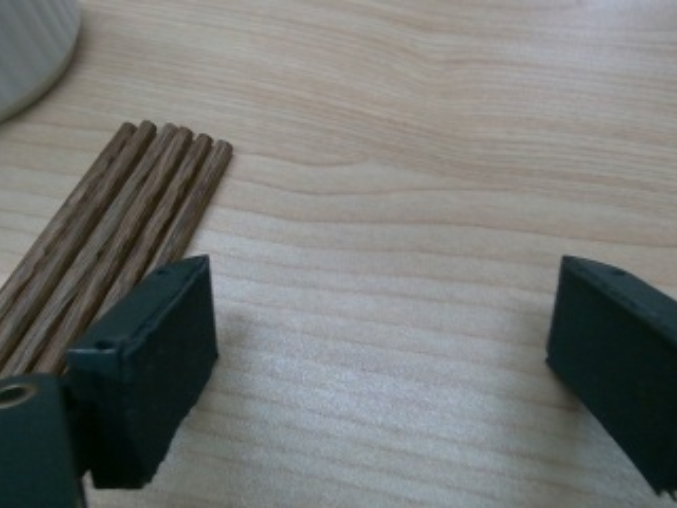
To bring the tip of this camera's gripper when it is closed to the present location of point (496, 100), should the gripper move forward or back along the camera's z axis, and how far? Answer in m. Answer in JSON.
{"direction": "forward", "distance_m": 0.029}

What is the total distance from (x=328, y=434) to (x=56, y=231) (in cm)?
8.3

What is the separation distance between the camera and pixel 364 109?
0.456 feet

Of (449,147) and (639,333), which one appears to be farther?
(449,147)

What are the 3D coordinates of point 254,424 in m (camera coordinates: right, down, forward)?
(-0.017, 0.036, 0.096)

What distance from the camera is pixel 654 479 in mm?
65

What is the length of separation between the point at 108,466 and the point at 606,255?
11.6 cm

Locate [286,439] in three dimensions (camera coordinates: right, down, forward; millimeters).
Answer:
(-11, 38, 95)

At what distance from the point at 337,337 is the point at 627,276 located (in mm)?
59

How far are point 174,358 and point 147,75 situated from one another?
0.365ft

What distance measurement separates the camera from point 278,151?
13.1 cm

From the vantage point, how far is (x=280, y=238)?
11.8 centimetres

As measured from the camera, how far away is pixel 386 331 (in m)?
0.106

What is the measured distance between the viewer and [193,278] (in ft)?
0.261

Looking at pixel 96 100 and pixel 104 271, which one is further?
pixel 96 100

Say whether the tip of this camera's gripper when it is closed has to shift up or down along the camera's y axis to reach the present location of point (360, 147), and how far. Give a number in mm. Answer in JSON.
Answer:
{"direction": "up", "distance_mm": 37}

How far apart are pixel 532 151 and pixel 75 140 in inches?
5.21

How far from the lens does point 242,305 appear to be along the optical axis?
109 mm

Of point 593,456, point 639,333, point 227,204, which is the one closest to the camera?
point 639,333

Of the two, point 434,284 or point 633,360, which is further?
point 434,284

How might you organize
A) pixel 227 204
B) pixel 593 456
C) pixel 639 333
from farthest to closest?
pixel 227 204 → pixel 593 456 → pixel 639 333

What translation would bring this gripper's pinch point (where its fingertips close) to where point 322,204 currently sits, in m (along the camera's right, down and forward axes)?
(-0.014, -0.020, 0.010)

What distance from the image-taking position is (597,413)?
76 millimetres

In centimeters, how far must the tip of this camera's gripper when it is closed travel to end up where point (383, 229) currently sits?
1.4

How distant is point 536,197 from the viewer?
0.404ft

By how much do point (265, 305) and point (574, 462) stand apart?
0.241 ft

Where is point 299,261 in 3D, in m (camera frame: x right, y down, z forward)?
(-0.010, 0.002, 0.115)
